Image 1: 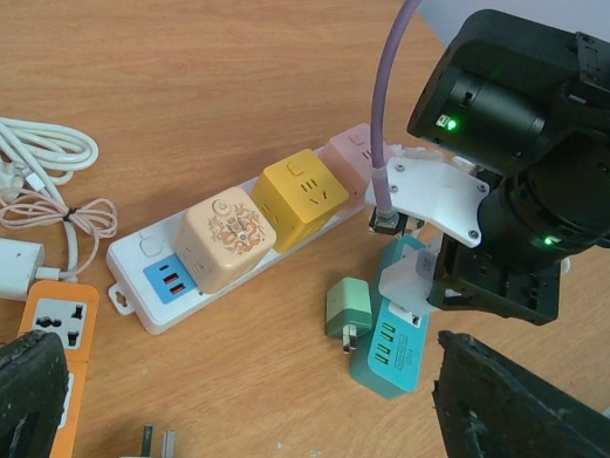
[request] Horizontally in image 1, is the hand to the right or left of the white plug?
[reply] right
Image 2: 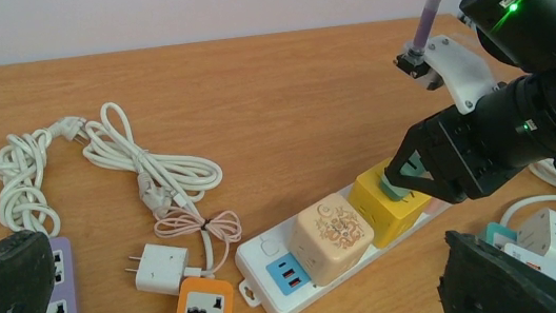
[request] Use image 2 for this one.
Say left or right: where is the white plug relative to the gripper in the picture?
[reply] right
